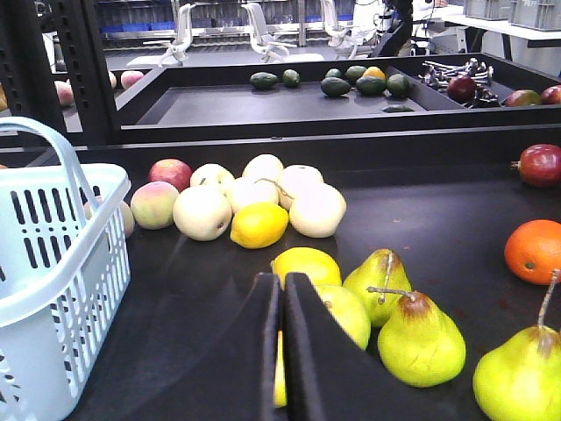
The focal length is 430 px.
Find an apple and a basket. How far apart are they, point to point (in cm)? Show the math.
Apple: at (152, 201), depth ≈ 67.4 cm
Basket: at (65, 272), depth ≈ 34.1 cm
Difference across the image ≈ 5.9 cm
Depth difference = 67.4 - 34.1 = 33.3 cm
Total distance = √(difference across the image² + depth difference²) = √(5.9² + 33.3²) = 33.8 cm
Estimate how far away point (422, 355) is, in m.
0.381
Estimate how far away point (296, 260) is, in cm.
50.7
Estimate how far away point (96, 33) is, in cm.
85.6
